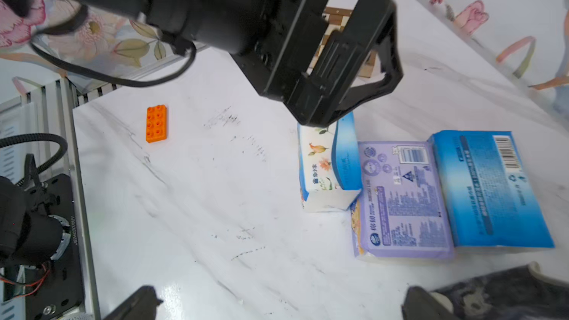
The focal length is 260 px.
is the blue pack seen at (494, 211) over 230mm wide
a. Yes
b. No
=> b
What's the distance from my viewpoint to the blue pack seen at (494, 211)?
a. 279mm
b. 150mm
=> a
